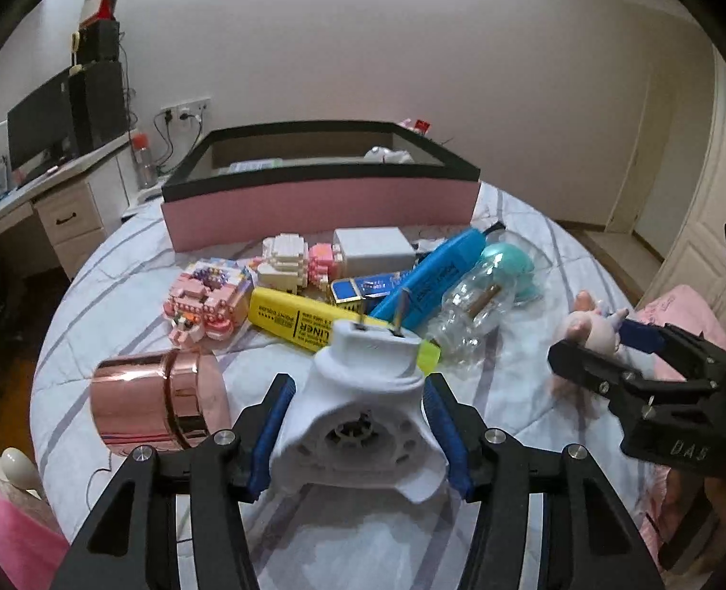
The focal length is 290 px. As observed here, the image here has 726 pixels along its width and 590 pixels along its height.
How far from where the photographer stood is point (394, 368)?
9.9 centimetres

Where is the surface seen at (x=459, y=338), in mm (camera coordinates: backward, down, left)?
(-150, 23, -51)

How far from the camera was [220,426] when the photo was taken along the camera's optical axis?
0.098 m

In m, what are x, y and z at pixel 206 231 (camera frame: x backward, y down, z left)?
(-0.206, -0.051, 0.124)

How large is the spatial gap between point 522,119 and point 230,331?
1986mm

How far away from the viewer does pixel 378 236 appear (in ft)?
0.674

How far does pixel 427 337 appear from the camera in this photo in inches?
6.01

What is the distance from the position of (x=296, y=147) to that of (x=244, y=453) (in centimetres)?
41.0

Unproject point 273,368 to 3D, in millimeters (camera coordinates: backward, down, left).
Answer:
(-137, 36, 45)

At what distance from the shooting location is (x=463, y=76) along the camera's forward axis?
1.159 metres

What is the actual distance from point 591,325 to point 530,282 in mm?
79

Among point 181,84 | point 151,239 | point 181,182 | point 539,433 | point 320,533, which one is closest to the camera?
point 320,533

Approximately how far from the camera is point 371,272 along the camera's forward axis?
190 mm

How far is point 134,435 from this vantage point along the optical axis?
0.072 metres

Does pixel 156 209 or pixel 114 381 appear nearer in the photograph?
pixel 114 381

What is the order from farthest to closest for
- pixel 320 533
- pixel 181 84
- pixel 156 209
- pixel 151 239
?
1. pixel 181 84
2. pixel 156 209
3. pixel 151 239
4. pixel 320 533

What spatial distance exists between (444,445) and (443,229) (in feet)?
0.714

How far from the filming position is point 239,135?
1.134ft

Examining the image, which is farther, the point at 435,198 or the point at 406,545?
the point at 435,198

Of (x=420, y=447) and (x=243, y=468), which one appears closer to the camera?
(x=243, y=468)

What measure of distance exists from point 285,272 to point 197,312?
0.057 metres

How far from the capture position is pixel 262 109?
1072mm

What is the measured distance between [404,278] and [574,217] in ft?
9.084
